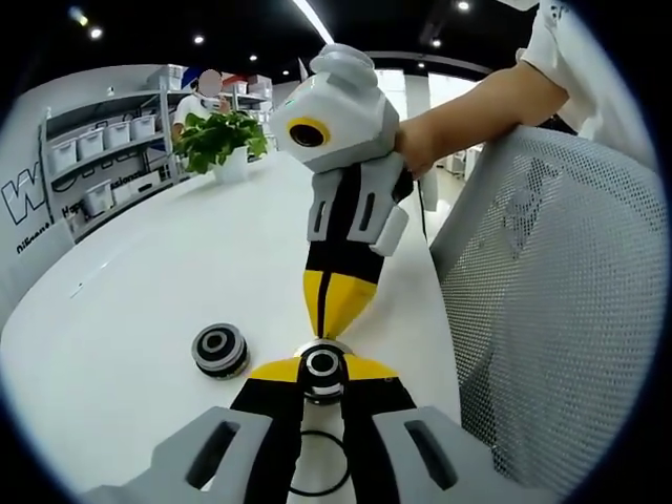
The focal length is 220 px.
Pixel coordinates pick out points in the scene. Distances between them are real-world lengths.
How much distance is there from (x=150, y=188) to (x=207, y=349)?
7.841 ft

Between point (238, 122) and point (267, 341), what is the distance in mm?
783

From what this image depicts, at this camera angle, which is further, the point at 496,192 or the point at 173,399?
the point at 496,192

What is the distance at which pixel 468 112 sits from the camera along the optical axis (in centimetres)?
16.5

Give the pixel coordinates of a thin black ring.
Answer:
(343, 463)

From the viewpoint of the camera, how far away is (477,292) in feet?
0.590

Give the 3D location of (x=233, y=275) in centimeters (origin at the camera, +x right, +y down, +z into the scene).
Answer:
(-11.2, 2.1, 23.4)

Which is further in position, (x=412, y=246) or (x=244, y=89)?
(x=244, y=89)

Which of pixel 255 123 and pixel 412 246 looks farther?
pixel 255 123

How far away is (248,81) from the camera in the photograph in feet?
10.538

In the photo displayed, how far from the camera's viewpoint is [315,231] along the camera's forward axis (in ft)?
0.556

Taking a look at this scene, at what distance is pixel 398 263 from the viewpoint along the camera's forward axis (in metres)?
0.242

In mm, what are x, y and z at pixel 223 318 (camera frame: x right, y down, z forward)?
(-99, 56, 178)

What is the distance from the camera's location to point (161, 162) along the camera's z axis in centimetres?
195.3

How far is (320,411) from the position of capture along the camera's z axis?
0.363ft

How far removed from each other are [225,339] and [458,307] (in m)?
0.212

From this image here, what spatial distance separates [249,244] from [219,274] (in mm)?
74

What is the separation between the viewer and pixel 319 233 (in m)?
0.164
